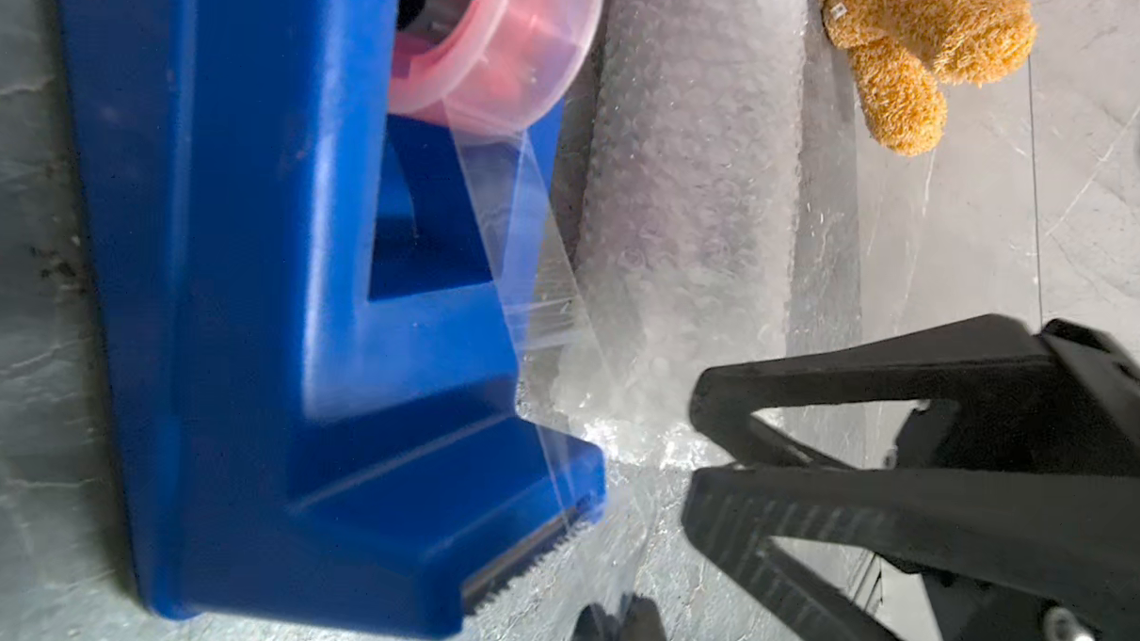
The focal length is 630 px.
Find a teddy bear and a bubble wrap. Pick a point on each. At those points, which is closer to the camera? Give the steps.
Teddy bear: pixel (924, 24), depth ≈ 50.9 cm
Bubble wrap: pixel (686, 244), depth ≈ 19.2 cm
Compare the depths: 19.2 < 50.9
Closer to the camera: bubble wrap
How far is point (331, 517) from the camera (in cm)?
8.4
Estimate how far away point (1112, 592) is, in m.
0.099
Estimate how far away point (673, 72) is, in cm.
20.8
